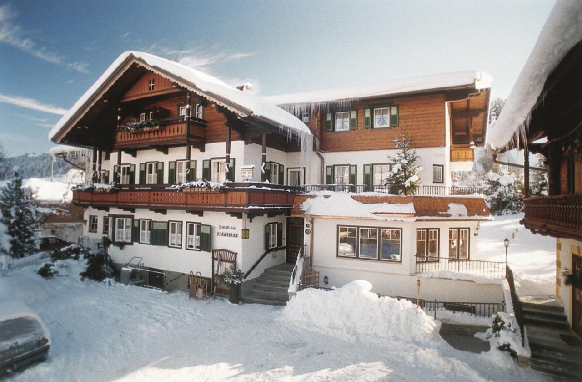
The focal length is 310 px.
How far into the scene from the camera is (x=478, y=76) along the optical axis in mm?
16031

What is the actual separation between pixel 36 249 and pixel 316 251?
1704 centimetres

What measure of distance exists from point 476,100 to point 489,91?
1.04 m

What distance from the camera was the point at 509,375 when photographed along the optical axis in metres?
8.59

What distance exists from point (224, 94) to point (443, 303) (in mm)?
13747

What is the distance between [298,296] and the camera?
1330cm

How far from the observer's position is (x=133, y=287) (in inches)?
706

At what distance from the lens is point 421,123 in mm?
17547

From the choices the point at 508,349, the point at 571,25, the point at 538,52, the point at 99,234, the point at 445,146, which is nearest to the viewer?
the point at 571,25

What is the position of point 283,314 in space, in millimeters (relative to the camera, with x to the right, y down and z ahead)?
(-334, 5195, 13086)

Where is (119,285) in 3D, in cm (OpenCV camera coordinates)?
(-997, 547, 1809)

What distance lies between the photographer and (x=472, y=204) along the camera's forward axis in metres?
15.9

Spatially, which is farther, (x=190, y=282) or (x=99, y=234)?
(x=99, y=234)

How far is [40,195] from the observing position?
95.3ft

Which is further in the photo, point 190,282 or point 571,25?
point 190,282

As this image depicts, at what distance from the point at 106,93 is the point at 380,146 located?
1735 cm

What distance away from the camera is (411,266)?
1514cm

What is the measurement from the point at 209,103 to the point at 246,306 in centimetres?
1166

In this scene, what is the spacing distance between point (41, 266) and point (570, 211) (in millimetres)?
22862

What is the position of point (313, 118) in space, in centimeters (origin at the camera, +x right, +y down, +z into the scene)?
(145, -467, 2014)

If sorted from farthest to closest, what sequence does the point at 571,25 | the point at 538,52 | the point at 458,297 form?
the point at 458,297 → the point at 538,52 → the point at 571,25

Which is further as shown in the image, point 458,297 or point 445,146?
point 445,146

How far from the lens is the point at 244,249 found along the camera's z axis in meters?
16.2
